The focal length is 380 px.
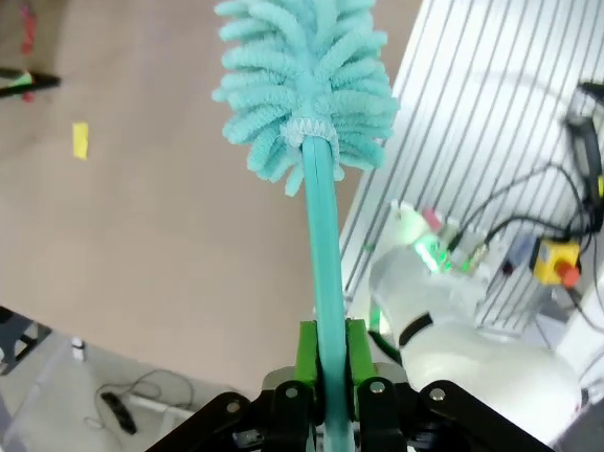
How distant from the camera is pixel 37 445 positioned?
2.171 meters

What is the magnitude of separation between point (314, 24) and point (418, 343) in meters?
0.410

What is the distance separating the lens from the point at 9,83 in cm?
37.7

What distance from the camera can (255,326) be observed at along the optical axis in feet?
1.719

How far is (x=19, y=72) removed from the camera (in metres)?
0.372

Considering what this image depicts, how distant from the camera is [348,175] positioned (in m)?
0.437

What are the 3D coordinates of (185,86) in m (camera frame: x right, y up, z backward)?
(-0.130, 0.157, -0.394)

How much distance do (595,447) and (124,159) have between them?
2909 mm

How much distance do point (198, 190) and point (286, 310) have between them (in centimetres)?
20.0

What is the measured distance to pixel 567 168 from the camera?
568mm

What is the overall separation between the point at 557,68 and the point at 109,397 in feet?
7.779

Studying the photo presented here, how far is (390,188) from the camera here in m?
0.589

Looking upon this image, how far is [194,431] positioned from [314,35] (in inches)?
5.32

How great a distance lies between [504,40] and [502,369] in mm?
483

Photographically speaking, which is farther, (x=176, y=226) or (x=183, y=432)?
(x=176, y=226)

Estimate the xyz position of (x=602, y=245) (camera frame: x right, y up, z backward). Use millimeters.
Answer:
(578, -34, -570)

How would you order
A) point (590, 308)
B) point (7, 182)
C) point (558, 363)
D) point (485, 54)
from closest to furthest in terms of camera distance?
point (558, 363) < point (7, 182) < point (485, 54) < point (590, 308)

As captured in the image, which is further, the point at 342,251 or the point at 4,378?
the point at 4,378

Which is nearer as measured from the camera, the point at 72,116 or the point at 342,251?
the point at 72,116

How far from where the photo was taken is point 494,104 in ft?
1.743

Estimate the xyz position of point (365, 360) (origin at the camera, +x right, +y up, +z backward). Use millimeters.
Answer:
(20, -43, -115)

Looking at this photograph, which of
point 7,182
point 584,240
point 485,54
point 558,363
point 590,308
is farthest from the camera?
point 584,240

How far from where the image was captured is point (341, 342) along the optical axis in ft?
0.399
